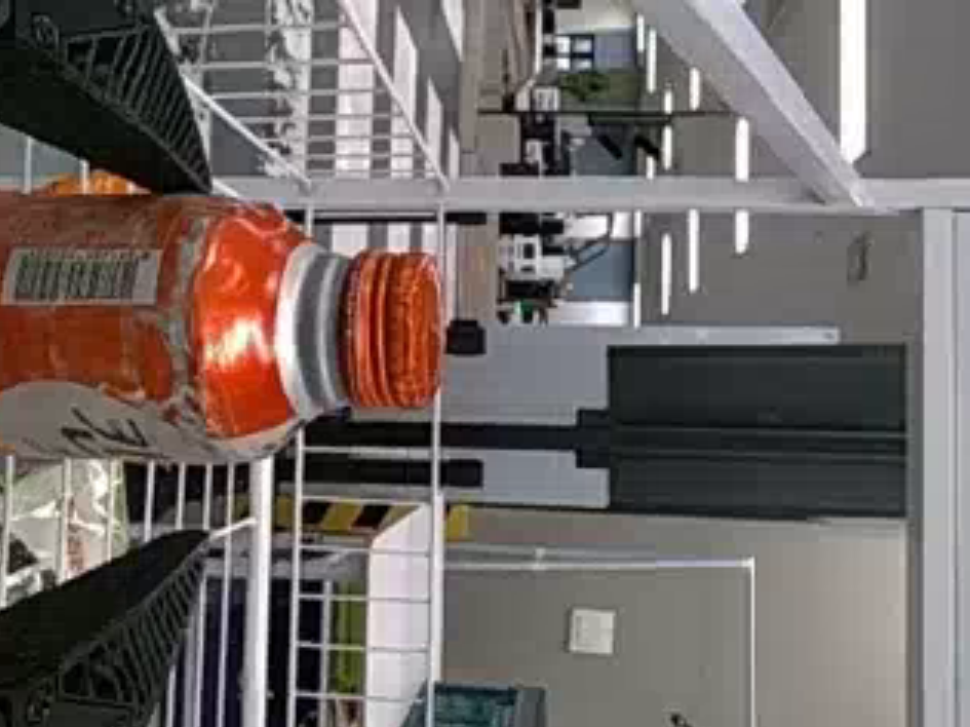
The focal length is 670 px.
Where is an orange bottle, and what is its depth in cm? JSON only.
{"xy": [146, 331], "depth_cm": 13.0}
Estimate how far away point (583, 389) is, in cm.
216.3
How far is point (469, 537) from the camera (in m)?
2.026
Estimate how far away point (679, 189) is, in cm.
34.1
